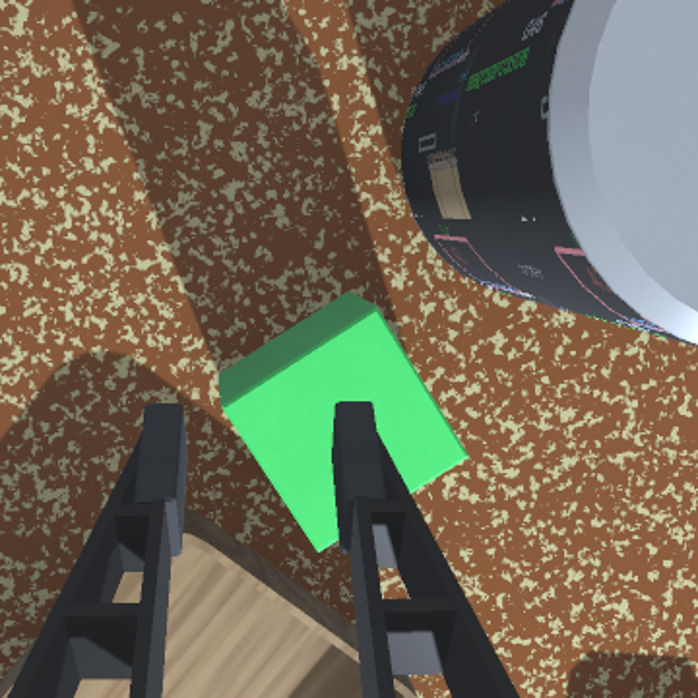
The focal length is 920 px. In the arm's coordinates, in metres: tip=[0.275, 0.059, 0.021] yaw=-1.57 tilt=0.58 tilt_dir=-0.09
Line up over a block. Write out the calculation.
Block: pixel (305, 392)
Spot straight below the gripper: (240, 358)
Error right in the image: about 0.013 m
Error up in the image: about -0.002 m
Image right, in the arm's axes = (cos(yaw), sin(yaw)) = (cos(-1.57), sin(-1.57)) = (0.001, -1.000)
Image up, in the arm's axes = (-sin(yaw), cos(yaw)) = (1.000, 0.001)
Move = error right * image right + error up * image up = 0.013 * (0.001, -1.000) + (-0.002) * (1.000, 0.001) = (-0.002, -0.013) m
Goal = tip + move = (0.275, 0.059) + (-0.002, -0.013) = (0.273, 0.046) m
Length of the move = sqrt((-0.002)^2 + (-0.013)^2) = 0.013 m
Lined up before moving (within 0.02 m)? 0.013 < 0.02, so yes
